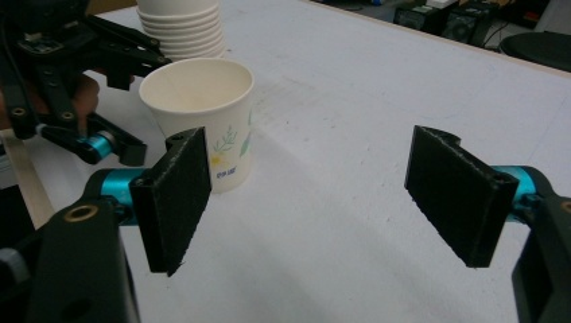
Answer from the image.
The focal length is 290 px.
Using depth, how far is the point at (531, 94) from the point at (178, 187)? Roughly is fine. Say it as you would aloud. thirty-nine centimetres
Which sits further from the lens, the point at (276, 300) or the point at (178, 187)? the point at (276, 300)
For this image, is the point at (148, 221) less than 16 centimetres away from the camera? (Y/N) Y
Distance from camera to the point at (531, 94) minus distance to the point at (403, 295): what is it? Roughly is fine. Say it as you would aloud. fifteen centimetres
